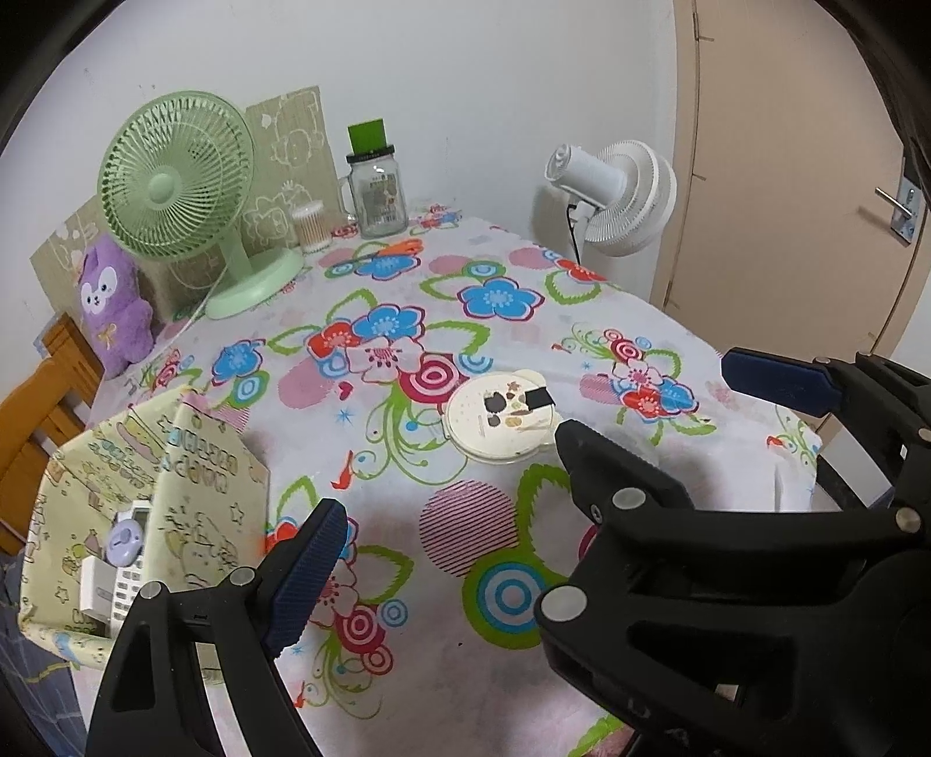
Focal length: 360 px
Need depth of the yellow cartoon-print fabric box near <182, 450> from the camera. Around 13.3 centimetres.
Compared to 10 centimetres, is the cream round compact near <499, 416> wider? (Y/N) N
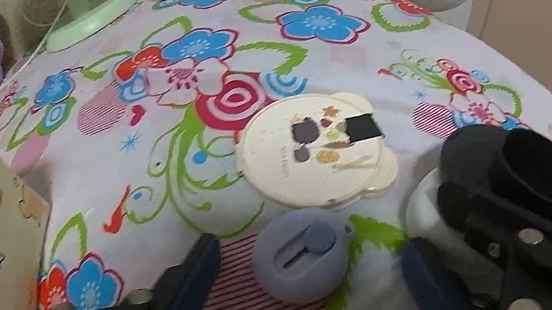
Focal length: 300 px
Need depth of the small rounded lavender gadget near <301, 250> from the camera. Around 11.3 centimetres.
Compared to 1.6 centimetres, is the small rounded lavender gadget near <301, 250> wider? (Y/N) Y
